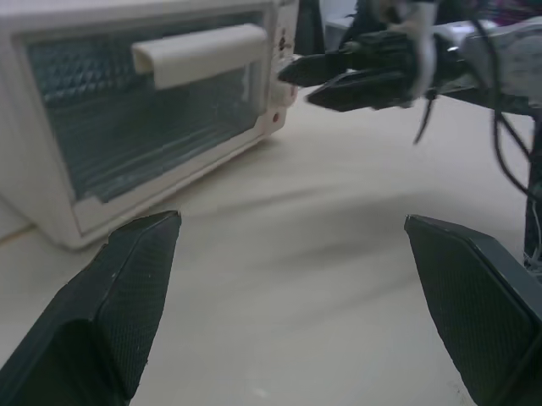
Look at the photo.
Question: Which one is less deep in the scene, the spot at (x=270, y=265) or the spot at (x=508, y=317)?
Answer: spot at (x=508, y=317)

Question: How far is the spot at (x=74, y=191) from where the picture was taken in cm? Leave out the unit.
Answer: 25.9

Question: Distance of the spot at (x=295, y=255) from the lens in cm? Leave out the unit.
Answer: 31.0

